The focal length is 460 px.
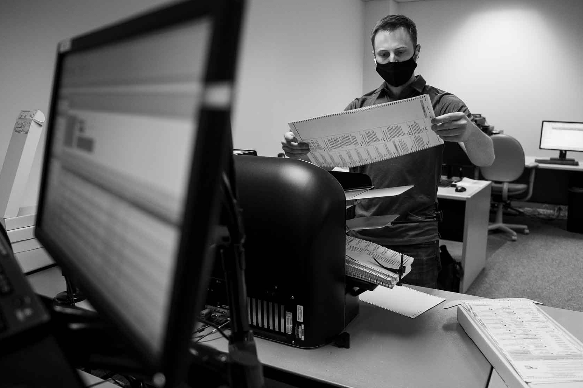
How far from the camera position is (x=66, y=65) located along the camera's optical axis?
679mm

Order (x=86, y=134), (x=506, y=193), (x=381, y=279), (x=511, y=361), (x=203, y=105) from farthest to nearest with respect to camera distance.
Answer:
(x=506, y=193)
(x=381, y=279)
(x=511, y=361)
(x=86, y=134)
(x=203, y=105)

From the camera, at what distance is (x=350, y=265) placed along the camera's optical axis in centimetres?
107

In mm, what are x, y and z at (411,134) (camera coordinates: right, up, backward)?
(327, 161, -1236)

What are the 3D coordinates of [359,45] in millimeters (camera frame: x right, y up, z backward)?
(928, 2039, -6251)

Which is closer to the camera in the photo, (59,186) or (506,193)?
(59,186)

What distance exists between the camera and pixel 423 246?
5.37ft

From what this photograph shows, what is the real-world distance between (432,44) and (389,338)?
5855 millimetres

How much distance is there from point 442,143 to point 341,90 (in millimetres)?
4692

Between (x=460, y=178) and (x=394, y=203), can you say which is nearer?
(x=394, y=203)

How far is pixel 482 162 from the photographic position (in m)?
1.59

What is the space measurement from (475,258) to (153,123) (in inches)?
132

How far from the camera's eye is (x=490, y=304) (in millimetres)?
1137

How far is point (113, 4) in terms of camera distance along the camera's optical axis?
9.25ft

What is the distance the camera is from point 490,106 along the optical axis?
19.2 feet

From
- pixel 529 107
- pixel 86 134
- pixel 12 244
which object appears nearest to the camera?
pixel 86 134

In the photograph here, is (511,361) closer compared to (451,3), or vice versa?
(511,361)

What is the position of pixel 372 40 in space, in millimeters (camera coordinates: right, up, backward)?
(296, 562, -1664)

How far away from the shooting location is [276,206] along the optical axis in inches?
38.4

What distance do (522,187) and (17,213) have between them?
14.4ft

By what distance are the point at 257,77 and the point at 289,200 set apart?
10.9 feet

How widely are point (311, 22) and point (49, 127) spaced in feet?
15.3

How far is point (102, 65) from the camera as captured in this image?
0.54 m
